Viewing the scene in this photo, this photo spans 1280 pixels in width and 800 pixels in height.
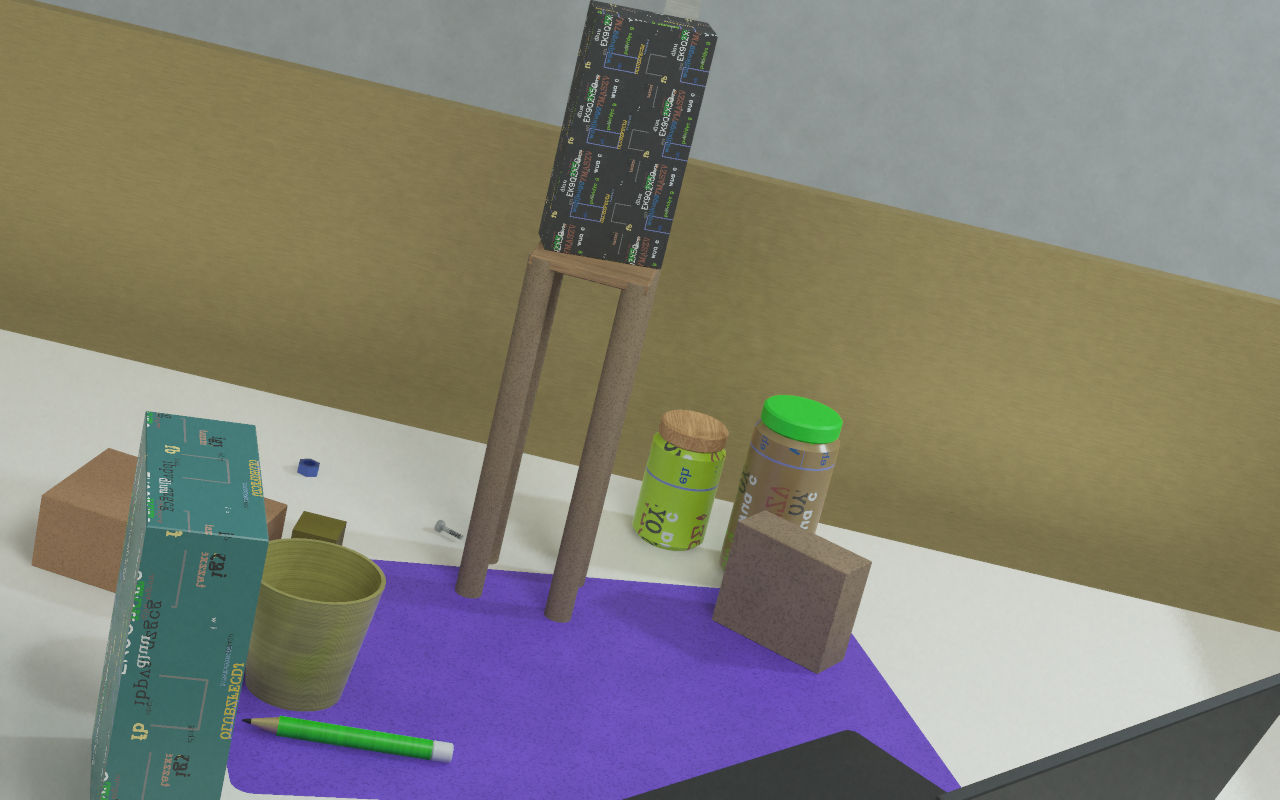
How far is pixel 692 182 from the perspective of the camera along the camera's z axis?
196.6cm

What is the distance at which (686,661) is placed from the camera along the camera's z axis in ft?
5.47

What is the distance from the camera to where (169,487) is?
122.7cm

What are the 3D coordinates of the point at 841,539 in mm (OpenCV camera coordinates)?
(172, 119, 1948)

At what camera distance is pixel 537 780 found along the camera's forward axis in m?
1.46

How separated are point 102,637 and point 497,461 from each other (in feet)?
1.01

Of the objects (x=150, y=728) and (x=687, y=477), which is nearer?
(x=150, y=728)

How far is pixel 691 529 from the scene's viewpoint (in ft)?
6.03

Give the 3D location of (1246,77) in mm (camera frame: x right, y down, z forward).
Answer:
(1055, -561, 3968)

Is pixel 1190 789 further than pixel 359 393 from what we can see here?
No

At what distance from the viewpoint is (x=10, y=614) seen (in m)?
1.51

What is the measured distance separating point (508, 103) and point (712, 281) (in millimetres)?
2556

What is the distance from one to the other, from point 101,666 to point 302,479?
364mm

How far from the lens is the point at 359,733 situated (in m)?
1.44

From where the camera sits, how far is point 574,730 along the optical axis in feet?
5.04

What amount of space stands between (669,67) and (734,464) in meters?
0.56

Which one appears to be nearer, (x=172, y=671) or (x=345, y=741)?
(x=172, y=671)
